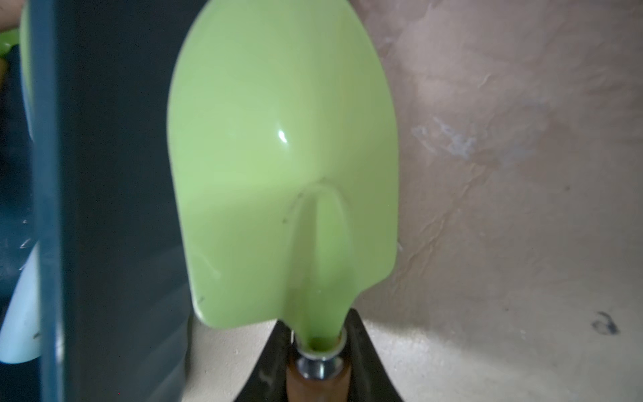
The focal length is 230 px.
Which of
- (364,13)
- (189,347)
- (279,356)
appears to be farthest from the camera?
(189,347)

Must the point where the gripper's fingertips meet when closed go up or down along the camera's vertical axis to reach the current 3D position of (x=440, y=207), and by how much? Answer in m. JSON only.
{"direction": "up", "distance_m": 0.047}

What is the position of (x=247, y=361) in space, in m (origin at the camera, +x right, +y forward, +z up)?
(-0.042, 0.134, -0.090)

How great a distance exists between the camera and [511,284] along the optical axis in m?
0.09

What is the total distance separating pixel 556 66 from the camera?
0.08m

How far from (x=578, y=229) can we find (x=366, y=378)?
96 millimetres

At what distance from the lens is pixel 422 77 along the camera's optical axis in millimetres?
95

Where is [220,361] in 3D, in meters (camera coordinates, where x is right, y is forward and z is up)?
(-0.060, 0.139, -0.093)

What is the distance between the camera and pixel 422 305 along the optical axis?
0.10 metres

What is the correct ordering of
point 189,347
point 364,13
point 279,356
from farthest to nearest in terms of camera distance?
1. point 189,347
2. point 364,13
3. point 279,356

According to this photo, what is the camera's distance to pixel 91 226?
0.220 feet

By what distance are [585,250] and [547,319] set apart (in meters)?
0.03

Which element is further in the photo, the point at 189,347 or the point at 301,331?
the point at 189,347

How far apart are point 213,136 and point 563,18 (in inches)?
5.01

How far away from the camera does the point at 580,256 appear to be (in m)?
0.09

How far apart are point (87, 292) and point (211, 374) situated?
0.10m

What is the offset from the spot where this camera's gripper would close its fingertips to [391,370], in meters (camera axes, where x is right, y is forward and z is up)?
(0.036, 0.016, -0.028)

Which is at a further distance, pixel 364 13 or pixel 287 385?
pixel 364 13

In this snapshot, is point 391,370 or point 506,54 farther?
point 391,370

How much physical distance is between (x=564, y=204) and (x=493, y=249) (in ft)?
0.09

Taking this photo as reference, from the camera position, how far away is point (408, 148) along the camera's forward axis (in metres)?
0.10

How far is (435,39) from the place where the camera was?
92mm

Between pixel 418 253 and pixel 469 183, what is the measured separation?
35mm

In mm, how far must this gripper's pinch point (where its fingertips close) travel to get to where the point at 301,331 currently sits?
17

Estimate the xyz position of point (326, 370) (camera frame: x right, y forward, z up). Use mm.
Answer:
(3, 75, -53)

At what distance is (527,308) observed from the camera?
0.09m

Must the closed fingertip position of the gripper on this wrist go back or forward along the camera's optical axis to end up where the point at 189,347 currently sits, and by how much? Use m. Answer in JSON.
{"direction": "forward", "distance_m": 0.049}
